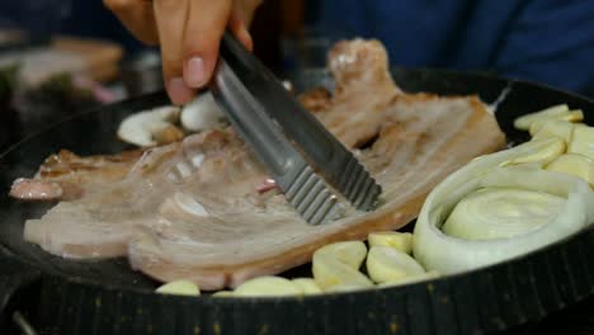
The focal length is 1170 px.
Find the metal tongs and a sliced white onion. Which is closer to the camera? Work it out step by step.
Metal tongs: at (288, 138), depth ≈ 58.7 cm
Sliced white onion: at (501, 213), depth ≈ 52.7 cm
Comparison: 52.7 < 58.7
Closer to the camera: sliced white onion
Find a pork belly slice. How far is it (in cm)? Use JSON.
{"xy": [254, 223], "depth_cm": 56.4}
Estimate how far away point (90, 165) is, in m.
0.64
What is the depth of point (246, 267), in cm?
52.2
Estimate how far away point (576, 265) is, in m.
0.49
